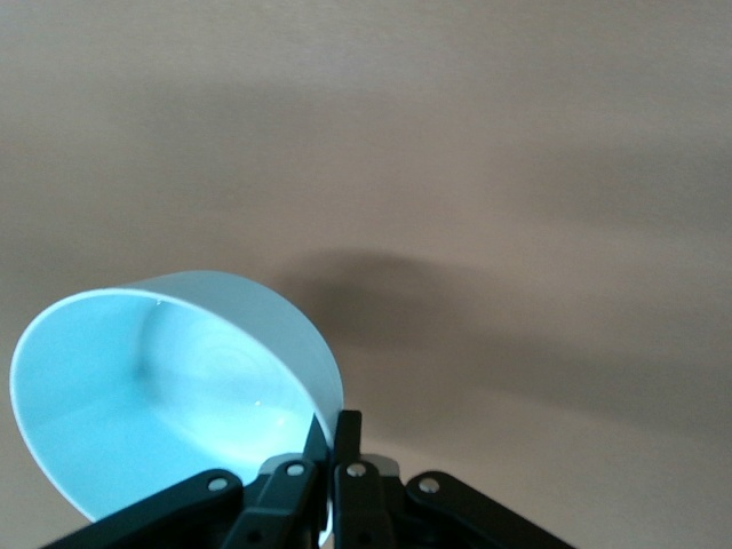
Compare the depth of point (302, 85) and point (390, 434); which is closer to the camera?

point (302, 85)

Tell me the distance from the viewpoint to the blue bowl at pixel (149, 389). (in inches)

7.5

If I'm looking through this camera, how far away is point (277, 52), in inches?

7.7

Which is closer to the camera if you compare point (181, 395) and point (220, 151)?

point (181, 395)

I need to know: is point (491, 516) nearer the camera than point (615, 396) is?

Yes.

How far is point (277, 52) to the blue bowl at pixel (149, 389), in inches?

6.3

